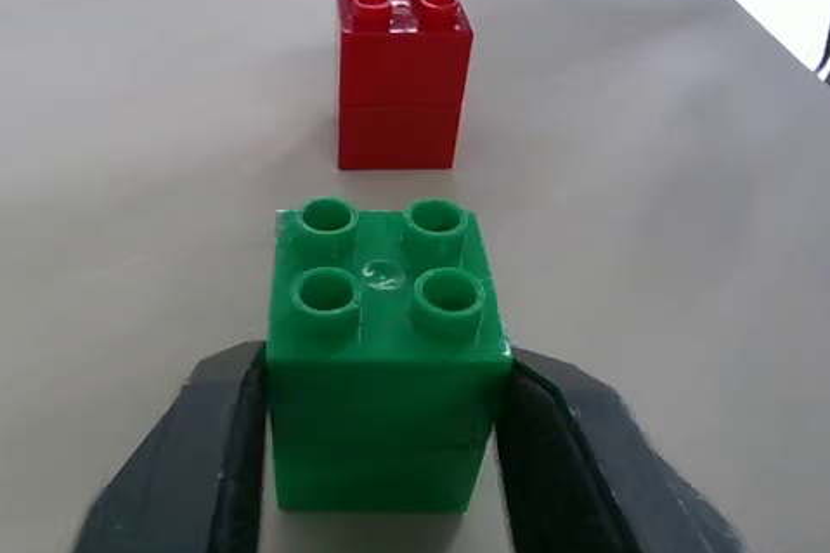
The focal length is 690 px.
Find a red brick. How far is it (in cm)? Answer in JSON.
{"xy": [401, 70], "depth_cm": 16.7}
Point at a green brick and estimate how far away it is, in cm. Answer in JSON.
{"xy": [382, 356], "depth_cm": 8.7}
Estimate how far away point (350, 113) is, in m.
0.17
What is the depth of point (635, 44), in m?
0.23
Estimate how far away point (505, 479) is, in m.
0.10
